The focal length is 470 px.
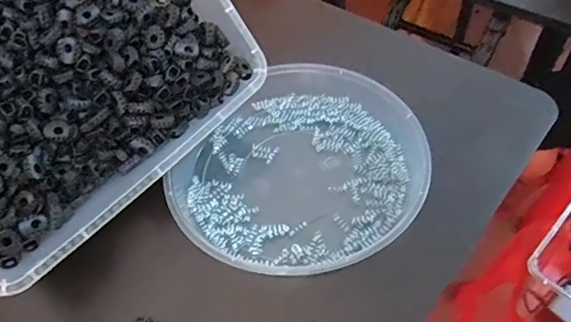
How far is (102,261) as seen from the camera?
50.4cm

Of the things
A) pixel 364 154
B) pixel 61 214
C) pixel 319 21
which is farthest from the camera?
pixel 319 21

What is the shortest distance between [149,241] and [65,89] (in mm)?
208

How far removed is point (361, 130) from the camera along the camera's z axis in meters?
0.478

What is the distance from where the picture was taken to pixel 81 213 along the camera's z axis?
39.2 cm

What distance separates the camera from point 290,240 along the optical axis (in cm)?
41.1

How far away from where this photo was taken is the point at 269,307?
1.914ft

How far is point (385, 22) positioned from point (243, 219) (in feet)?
1.843

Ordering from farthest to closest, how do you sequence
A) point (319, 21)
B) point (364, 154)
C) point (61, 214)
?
1. point (319, 21)
2. point (364, 154)
3. point (61, 214)

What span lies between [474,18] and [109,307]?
2.192 ft

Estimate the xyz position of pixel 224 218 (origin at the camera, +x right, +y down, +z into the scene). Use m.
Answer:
(-0.055, 0.052, 0.427)

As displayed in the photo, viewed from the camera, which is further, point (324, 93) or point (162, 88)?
point (324, 93)

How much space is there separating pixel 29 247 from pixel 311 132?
0.273 m

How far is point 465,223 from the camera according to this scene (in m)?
0.643

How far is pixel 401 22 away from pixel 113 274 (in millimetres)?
622

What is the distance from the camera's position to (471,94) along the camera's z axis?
564mm

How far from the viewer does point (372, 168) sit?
452 mm

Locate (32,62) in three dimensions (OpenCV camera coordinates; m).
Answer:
(-0.216, -0.084, 0.402)

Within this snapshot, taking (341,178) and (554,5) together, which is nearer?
(341,178)

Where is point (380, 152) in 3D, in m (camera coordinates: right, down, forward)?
(0.093, -0.008, 0.463)

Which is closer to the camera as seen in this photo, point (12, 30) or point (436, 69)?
point (12, 30)

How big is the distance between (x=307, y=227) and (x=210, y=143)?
0.138 m

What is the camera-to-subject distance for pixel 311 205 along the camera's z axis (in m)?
0.433
